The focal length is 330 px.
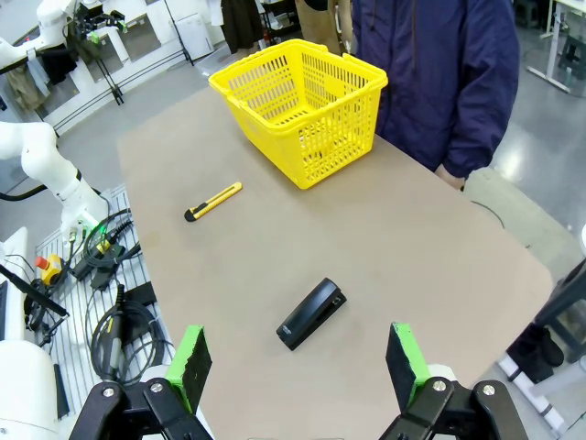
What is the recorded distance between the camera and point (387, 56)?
72.8 centimetres

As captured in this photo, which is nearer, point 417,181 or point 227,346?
point 227,346

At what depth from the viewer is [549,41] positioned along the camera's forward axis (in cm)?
273.5

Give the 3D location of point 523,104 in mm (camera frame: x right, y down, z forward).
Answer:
(1843, -978, 2080)

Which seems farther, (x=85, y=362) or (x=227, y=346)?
(x=85, y=362)

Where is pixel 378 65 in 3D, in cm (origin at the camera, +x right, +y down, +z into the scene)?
(22.0, -41.7, 76.9)

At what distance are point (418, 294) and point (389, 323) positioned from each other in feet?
0.221

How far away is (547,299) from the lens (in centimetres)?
42.6

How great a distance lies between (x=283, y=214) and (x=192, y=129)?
1.614 feet

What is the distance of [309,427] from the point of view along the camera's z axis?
0.406 metres

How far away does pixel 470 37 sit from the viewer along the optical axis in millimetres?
531

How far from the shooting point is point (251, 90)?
0.780m

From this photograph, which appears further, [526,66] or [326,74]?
[526,66]

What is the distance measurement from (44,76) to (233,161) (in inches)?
138.91

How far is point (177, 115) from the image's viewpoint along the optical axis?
1.043m

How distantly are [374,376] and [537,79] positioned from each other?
326.2 centimetres

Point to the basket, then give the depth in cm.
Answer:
(302,101), 85.5 cm

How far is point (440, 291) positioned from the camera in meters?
0.486
